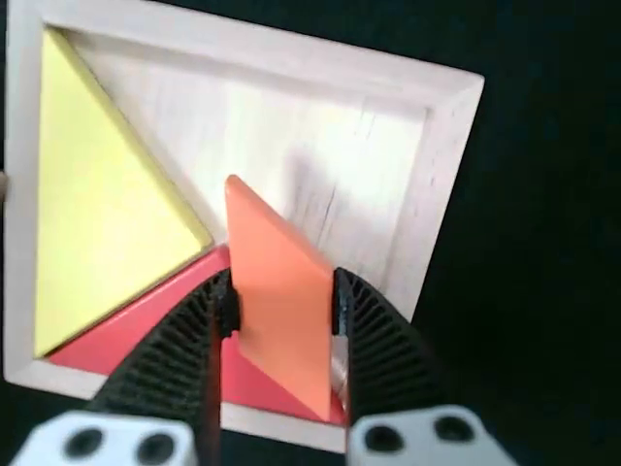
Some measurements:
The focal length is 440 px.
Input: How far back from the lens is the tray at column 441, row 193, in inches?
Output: 5.1 in
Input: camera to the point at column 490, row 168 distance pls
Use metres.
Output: 0.127 m
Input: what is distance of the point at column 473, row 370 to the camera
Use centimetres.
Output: 14.5 cm
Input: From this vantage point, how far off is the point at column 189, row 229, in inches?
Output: 5.2 in
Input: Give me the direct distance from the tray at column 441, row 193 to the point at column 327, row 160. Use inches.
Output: 1.4 in
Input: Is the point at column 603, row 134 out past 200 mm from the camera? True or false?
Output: false
